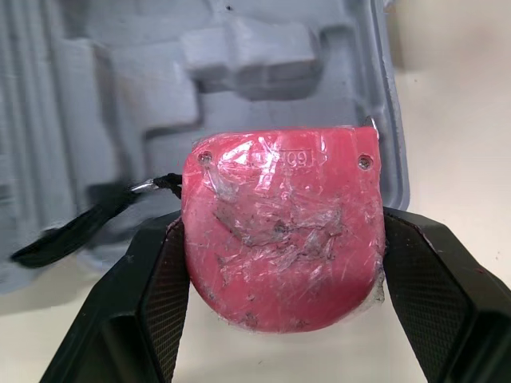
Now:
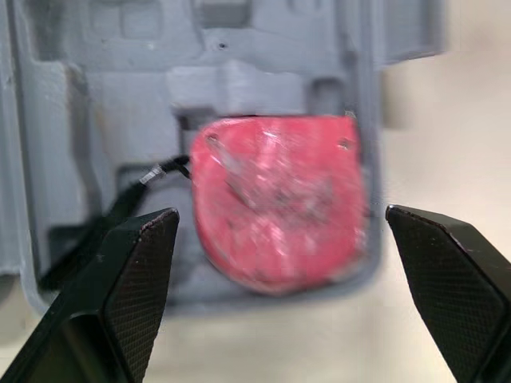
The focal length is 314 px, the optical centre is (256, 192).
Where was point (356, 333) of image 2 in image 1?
hidden
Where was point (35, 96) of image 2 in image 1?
[67, 71]
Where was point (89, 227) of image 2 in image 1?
[121, 185]
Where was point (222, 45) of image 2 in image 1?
[228, 8]
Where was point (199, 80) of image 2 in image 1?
[209, 41]
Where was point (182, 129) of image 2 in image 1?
[199, 92]
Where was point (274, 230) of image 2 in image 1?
moved
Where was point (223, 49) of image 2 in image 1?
[229, 11]
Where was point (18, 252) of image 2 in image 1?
[62, 209]
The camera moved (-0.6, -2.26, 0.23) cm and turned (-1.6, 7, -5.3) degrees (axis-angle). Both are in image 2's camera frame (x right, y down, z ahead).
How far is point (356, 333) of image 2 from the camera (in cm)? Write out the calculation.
Same point in image 1: hidden, so can't triangulate
Depth by eye ≈ 11.7 cm
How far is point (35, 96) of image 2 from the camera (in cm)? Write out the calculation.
Same point in image 1: (67, 71)
Lens distortion: small
With the camera's turn undone = (67, 71) rotated by (1.6, -7, 5.3) degrees = (22, 29)
Disparity in y = 29 - 96 = -67 px
Pixels from centre = 29 - 192 = -163 px
Depth = (focal length × move down - pixels from centre × move ahead) / disparity = (314 × (-2.26) - (-163) × 0.23) / (-67) = (-709.64 - (-37.49)) / (-67) = -672.15 / (-67) = 10.0 cm
